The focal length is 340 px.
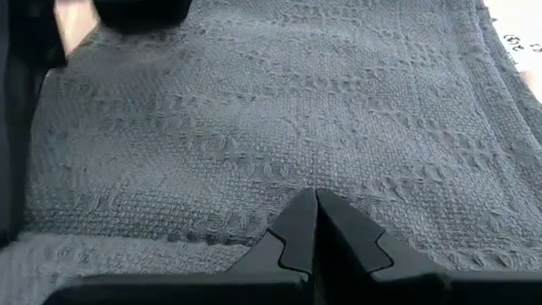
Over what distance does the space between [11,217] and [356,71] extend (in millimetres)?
162

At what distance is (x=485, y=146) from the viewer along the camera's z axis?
15.0 centimetres

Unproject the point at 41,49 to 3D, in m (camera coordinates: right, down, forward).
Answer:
(-0.079, -0.036, 0.118)

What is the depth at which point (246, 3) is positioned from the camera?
0.216 meters

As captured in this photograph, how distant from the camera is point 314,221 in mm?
79

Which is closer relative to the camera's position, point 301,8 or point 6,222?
point 6,222

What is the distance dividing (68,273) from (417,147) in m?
0.141

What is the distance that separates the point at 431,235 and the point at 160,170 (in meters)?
0.106

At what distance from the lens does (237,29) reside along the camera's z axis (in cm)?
20.2

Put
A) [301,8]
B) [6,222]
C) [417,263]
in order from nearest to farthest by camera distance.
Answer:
1. [417,263]
2. [6,222]
3. [301,8]

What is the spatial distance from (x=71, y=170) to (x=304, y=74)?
116 millimetres

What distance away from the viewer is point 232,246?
0.116 m

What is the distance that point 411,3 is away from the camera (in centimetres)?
22.7

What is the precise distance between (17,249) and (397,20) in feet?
0.753

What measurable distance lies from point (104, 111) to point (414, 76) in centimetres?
16.0

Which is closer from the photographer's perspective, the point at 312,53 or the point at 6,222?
the point at 6,222

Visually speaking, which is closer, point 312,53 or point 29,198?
point 29,198

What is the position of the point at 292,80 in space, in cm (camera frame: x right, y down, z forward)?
(1.1, -3.8, 17.6)

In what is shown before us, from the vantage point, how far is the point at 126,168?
0.134 metres

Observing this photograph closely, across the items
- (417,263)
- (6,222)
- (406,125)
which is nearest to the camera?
(417,263)

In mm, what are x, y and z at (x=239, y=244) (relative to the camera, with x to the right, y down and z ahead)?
(-11, 32, 117)

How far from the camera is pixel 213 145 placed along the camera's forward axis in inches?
5.65

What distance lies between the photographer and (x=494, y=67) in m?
0.188
